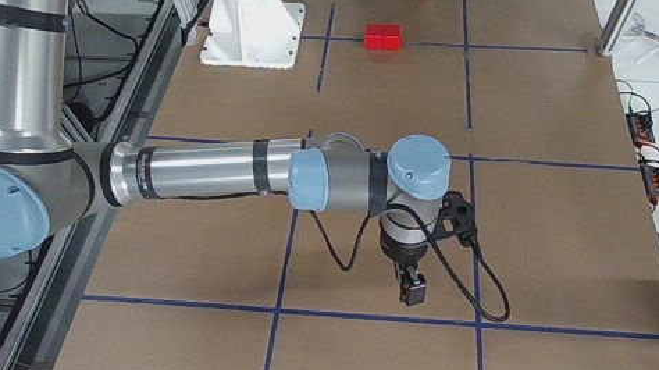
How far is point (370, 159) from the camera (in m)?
0.616
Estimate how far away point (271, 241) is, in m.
1.113
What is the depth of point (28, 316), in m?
1.759
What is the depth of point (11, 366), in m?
1.688
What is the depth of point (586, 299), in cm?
103.6
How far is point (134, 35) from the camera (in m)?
2.538
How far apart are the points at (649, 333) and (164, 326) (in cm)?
94.6
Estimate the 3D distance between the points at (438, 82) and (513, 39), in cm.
28.8
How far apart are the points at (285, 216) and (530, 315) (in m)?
0.556
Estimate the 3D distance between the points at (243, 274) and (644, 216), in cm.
88.5
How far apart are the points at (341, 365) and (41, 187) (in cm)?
60.2
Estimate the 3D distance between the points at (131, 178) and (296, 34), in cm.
85.3
